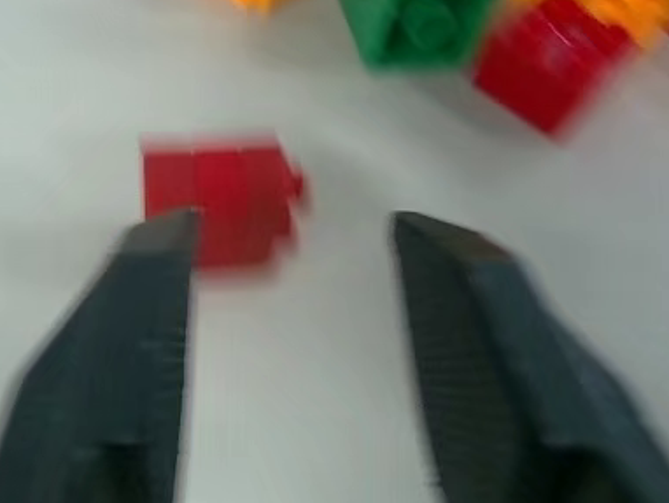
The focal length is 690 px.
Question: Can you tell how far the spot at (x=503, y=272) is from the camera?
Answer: Around 8 cm.

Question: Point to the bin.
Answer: Not in frame.

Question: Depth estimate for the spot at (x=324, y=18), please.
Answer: Around 21 cm.

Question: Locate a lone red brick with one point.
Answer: (x=221, y=198)

